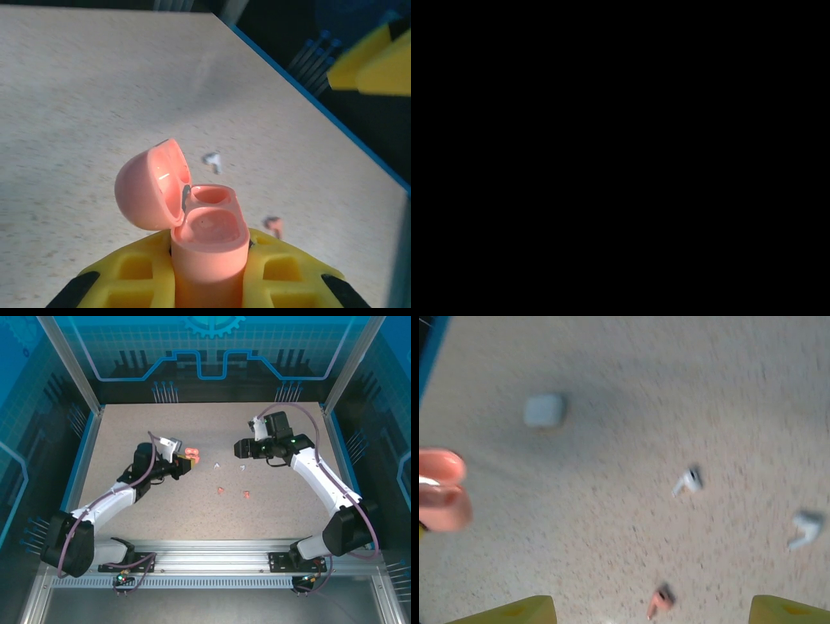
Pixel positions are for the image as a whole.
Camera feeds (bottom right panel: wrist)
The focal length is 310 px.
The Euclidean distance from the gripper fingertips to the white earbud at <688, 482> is 21.9 centimeters.
